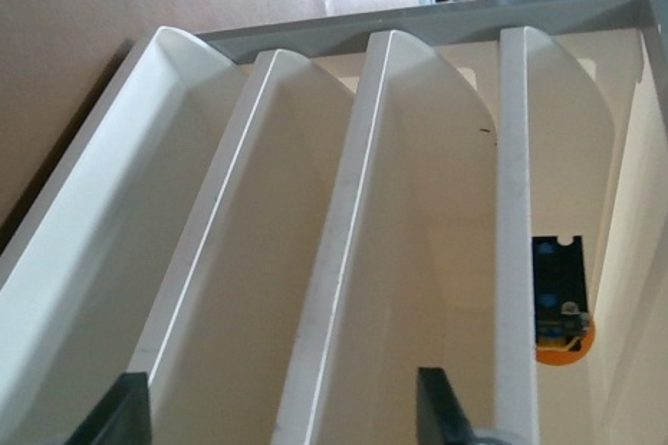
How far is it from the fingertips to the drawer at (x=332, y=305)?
About 0.035 m.
